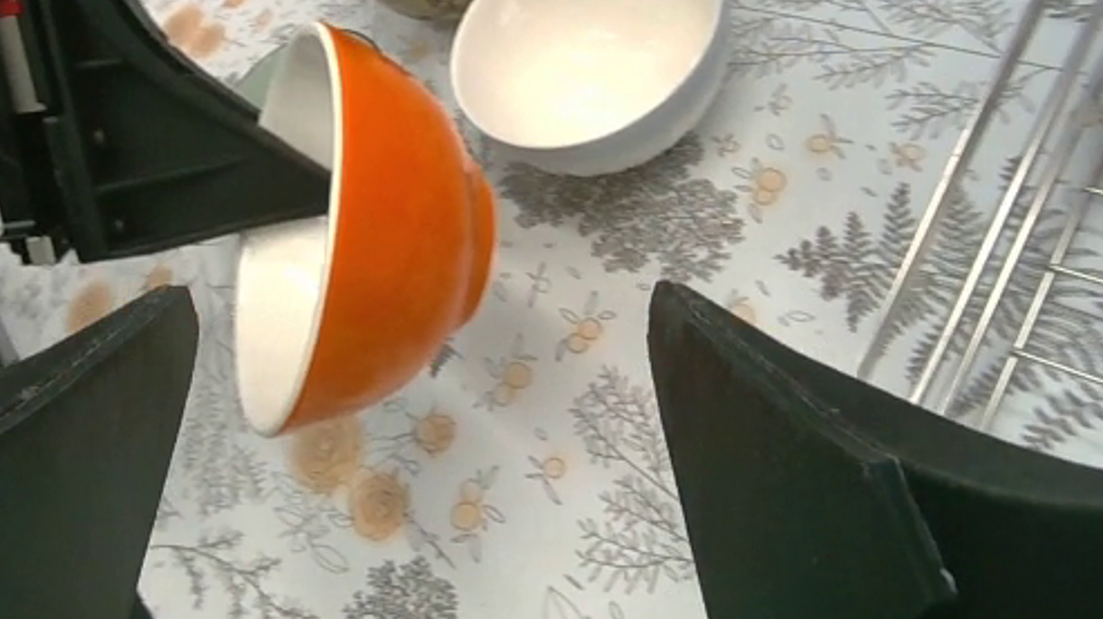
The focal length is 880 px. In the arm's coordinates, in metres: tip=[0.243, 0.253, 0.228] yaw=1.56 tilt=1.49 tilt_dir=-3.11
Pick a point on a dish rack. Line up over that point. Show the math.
Dish rack: at (1032, 305)
Where the gripper would land: (726, 555)
Error right in the image ≈ 0.112 m
Error up in the image ≈ 0.063 m
Image right, in the arm's axes = (cos(yaw), sin(yaw)) = (cos(1.56), sin(1.56)) = (0.011, 1.000)
Image up, in the arm's axes = (-sin(yaw), cos(yaw)) = (-1.000, 0.011)
Move = error right * image right + error up * image up = 0.112 * (0.011, 1.000) + 0.063 * (-1.000, 0.011) = (-0.062, 0.113) m
Target = tip + move = (0.243, 0.253) + (-0.062, 0.113) = (0.181, 0.366) m
Length of the move = sqrt((-0.062)^2 + 0.113^2) = 0.129 m
Lined up already (within 0.02 m)? 0.129 >= 0.02, so no
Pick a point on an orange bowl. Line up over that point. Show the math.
Orange bowl: at (354, 293)
Where the gripper would land: (726, 555)
Error right in the image ≈ -0.036 m
Error up in the image ≈ 0.028 m
Image right, in the arm's axes = (cos(yaw), sin(yaw)) = (cos(1.56), sin(1.56)) = (0.011, 1.000)
Image up, in the arm's axes = (-sin(yaw), cos(yaw)) = (-1.000, 0.011)
Move = error right * image right + error up * image up = -0.036 * (0.011, 1.000) + 0.028 * (-1.000, 0.011) = (-0.028, -0.036) m
Target = tip + move = (0.243, 0.253) + (-0.028, -0.036) = (0.215, 0.217) m
Length of the move = sqrt((-0.028)^2 + (-0.036)^2) = 0.046 m
Lined up already (within 0.02 m)? 0.046 >= 0.02, so no
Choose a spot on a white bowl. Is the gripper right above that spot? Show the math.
White bowl: at (594, 43)
Where the gripper would land: (726, 555)
Error right in the image ≈ -0.013 m
Error up in the image ≈ 0.222 m
Image right, in the arm's axes = (cos(yaw), sin(yaw)) = (cos(1.56), sin(1.56)) = (0.011, 1.000)
Image up, in the arm's axes = (-sin(yaw), cos(yaw)) = (-1.000, 0.011)
Move = error right * image right + error up * image up = -0.013 * (0.011, 1.000) + 0.222 * (-1.000, 0.011) = (-0.222, -0.011) m
Target = tip + move = (0.243, 0.253) + (-0.222, -0.011) = (0.021, 0.242) m
Length of the move = sqrt((-0.222)^2 + (-0.011)^2) = 0.222 m
Lined up (within 0.02 m)? 0.222 >= 0.02, so no
